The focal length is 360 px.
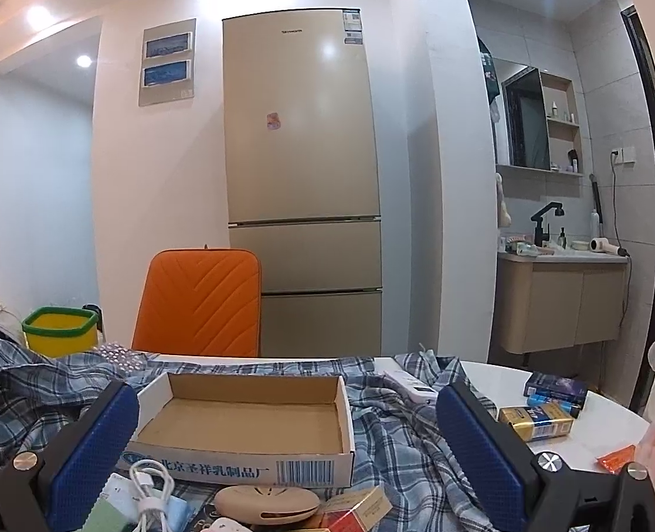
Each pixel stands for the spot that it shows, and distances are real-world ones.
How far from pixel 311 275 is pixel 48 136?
2967 mm

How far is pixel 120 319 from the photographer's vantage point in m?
1.776

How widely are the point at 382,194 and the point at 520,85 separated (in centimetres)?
105.3

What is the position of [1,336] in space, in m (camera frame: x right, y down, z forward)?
(-0.557, 0.117, 0.421)

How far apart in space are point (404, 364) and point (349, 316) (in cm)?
69.0

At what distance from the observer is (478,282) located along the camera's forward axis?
133.1 cm

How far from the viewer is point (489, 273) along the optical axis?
1326 millimetres

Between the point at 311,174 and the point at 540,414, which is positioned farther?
the point at 311,174

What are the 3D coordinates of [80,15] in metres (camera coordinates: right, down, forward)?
(-1.547, -1.694, 1.504)

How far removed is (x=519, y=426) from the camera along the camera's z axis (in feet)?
1.086

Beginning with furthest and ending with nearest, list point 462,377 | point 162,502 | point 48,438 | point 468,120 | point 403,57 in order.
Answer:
point 403,57, point 468,120, point 462,377, point 48,438, point 162,502

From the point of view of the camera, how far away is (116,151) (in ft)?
5.385

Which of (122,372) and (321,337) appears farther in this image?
(321,337)

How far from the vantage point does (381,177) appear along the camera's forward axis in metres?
1.720

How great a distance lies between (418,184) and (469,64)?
23.85 inches

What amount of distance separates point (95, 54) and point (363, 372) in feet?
9.571

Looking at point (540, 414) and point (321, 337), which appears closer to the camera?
point (540, 414)

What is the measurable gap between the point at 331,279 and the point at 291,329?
0.740 feet

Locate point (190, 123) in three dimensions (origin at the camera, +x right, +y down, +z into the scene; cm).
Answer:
(-67.7, -73.4, 163.9)

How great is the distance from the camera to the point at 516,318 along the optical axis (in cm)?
136.5

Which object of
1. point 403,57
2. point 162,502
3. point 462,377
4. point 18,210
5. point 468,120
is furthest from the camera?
point 18,210

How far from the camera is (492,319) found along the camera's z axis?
136.3 cm

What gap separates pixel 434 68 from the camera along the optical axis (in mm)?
1224
